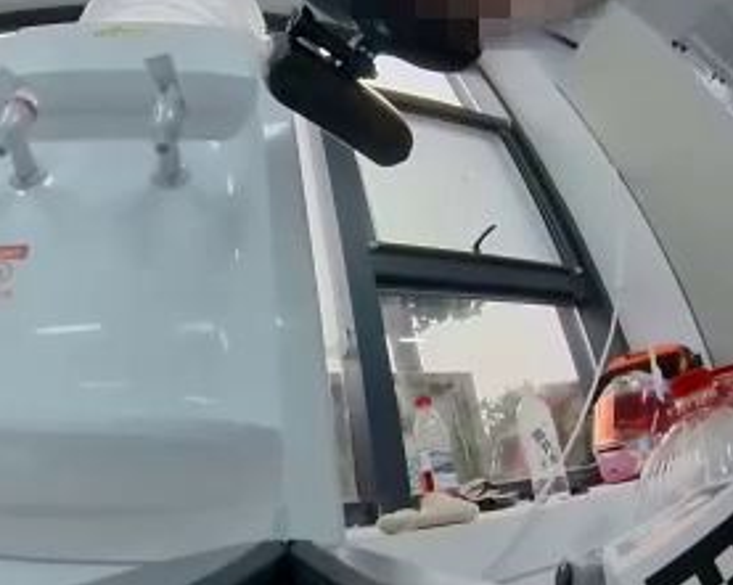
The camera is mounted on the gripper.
(1) Give a pixel on any taps, and its distance along the optical axis in m.
Solution: (19,131), 0.202 m
